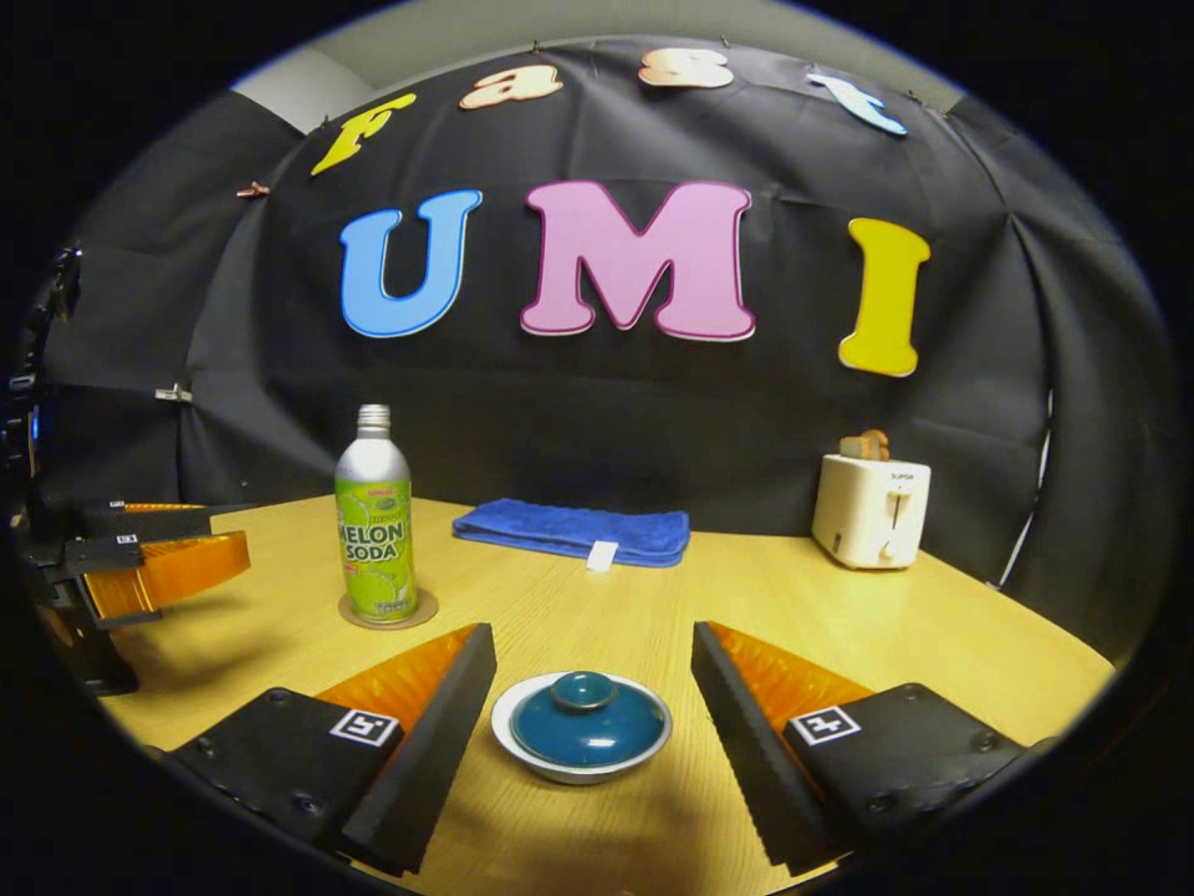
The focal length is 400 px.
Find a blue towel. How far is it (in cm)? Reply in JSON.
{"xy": [571, 530], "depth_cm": 61.9}
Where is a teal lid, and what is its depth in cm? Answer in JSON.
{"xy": [586, 722], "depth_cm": 12.9}
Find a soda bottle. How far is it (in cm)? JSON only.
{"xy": [376, 520], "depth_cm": 27.5}
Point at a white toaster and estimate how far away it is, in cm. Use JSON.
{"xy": [872, 510], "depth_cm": 44.7}
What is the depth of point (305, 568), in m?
0.362
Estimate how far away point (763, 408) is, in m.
0.622
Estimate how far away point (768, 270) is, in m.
0.535
